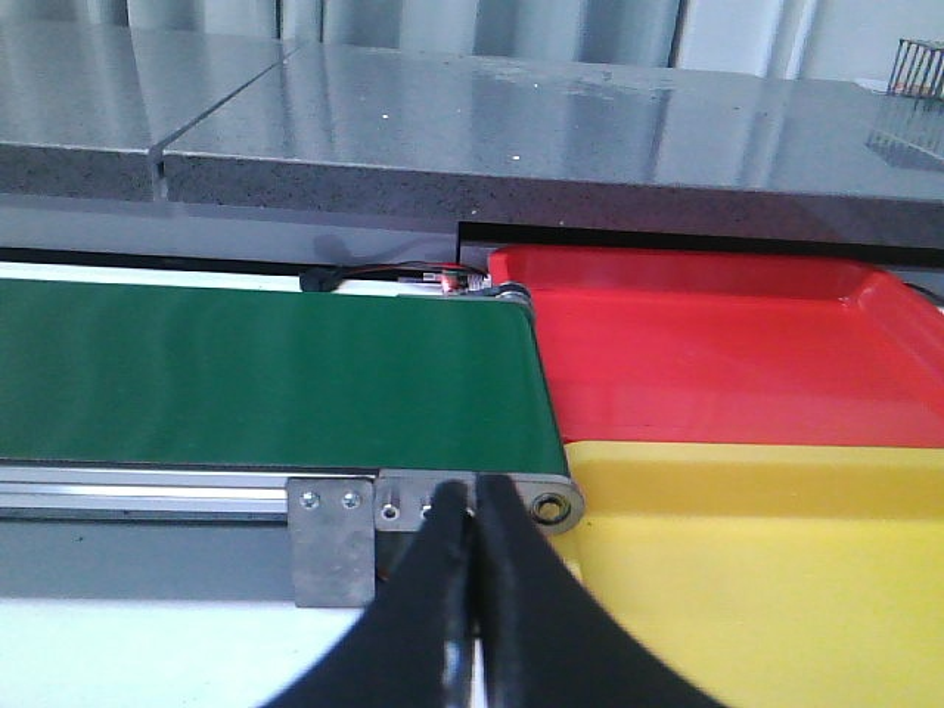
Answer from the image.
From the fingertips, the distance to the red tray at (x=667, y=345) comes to 0.436 meters.
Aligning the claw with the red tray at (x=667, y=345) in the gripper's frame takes 0.145 meters right and 0.120 meters down.
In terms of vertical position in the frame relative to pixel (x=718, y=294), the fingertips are further down.
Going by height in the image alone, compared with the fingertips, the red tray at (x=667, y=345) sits higher.
